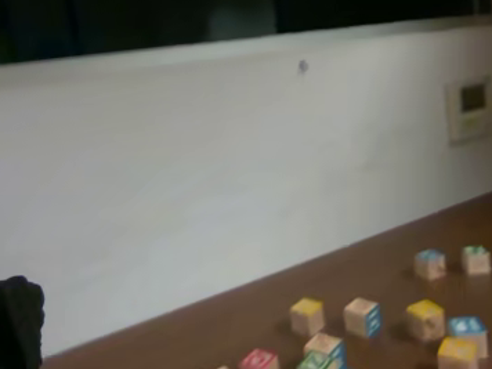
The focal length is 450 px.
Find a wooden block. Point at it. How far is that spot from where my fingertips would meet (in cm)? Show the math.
Where the fingertips would meet: at (256, 299), depth ≈ 9.5 cm
Wooden block: at (456, 358), depth ≈ 43.8 cm
Ahead = object depth − fingertip depth = 43.8 − 9.5 = 34.3 cm
Right of the fingertips ≈ 19.3 cm
Down from the fingertips ≈ 18.1 cm
Total distance = √(ahead² + right² + down²) = √(34.3² + 19.3² + 18.1²) = 43.3 cm
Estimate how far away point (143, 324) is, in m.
0.65
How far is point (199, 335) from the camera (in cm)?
60.1
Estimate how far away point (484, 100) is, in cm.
96.9
